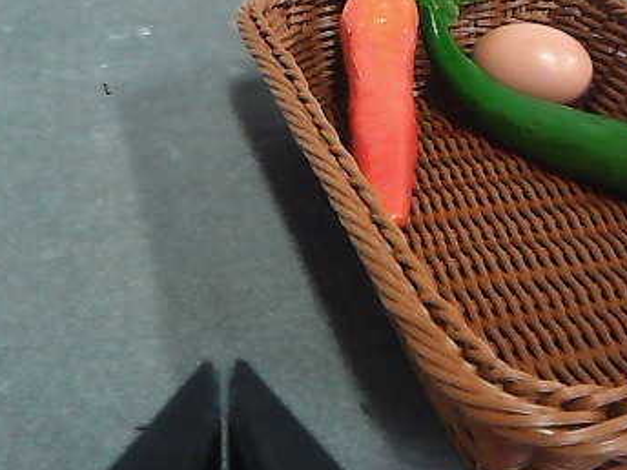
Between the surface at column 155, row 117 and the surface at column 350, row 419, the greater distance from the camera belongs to the surface at column 155, row 117.
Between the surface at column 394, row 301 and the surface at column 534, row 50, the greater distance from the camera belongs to the surface at column 534, row 50.
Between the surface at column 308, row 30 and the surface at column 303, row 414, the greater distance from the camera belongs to the surface at column 308, row 30.
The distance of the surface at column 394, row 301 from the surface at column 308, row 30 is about 9.2 inches.
